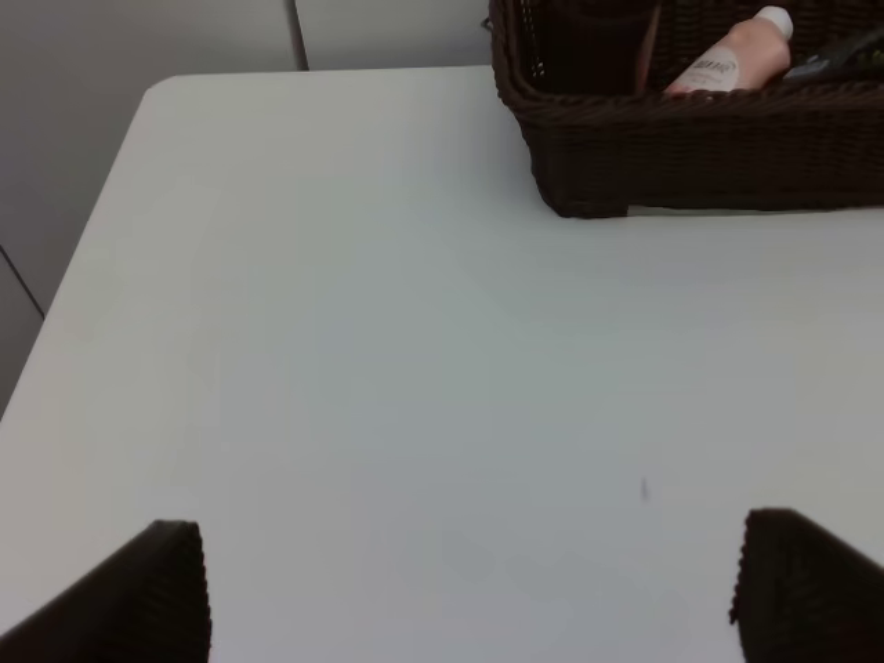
The dark brown basket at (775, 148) — how far ahead of the fingertips along the approach axis? I need it in cm. Leave out the unit. 39.1
Operator check: the dark brown basket left or right of TCP? right
